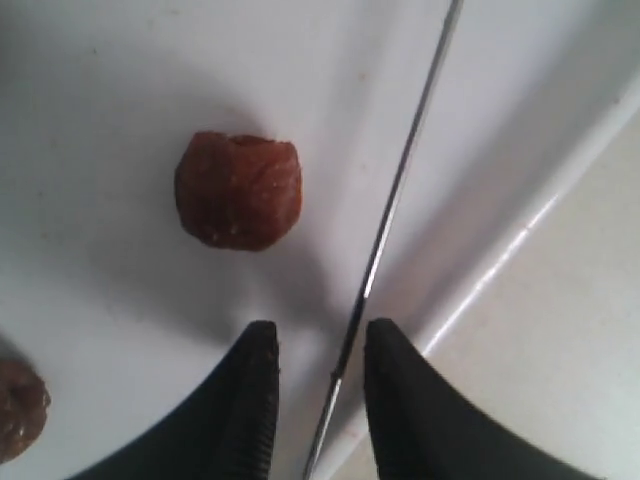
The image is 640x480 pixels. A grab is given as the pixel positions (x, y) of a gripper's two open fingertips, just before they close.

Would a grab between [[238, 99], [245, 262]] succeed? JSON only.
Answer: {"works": true}

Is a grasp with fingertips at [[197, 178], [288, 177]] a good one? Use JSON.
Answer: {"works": false, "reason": "too_narrow"}

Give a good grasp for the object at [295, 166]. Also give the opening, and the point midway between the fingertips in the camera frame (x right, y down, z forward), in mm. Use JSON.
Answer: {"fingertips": [[133, 184], [348, 183]], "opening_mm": 49, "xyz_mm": [-17, -8, 113]}

